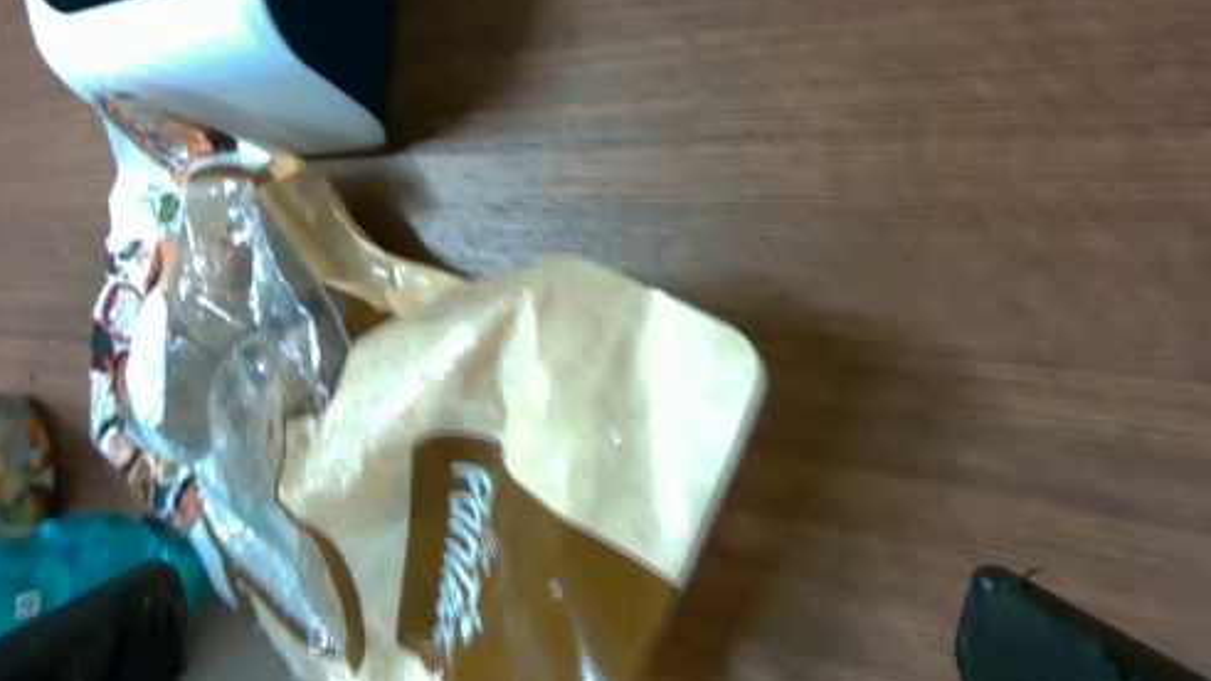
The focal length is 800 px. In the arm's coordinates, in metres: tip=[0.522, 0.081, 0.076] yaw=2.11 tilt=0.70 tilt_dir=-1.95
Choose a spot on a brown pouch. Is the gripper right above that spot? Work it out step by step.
Brown pouch: pixel (509, 467)
Spot straight below the gripper: (704, 539)
Offset right in the image ≈ -0.039 m
Offset up in the image ≈ 0.011 m
Image right, in the arm's axes = (cos(yaw), sin(yaw)) = (cos(2.11), sin(2.11)) = (-0.513, 0.858)
Image up, in the arm's axes = (-sin(yaw), cos(yaw)) = (-0.858, -0.513)
Move = offset right × image right + offset up × image up = -0.039 × (-0.513, 0.858) + 0.011 × (-0.858, -0.513) = (0.011, -0.039) m
Goal = tip + move = (0.522, 0.081) + (0.011, -0.039) = (0.533, 0.042) m
Length of the move = √(0.011² + (-0.039)²) = 0.041 m
Lined up (within 0.02 m)? 0.041 ≥ 0.02, so no
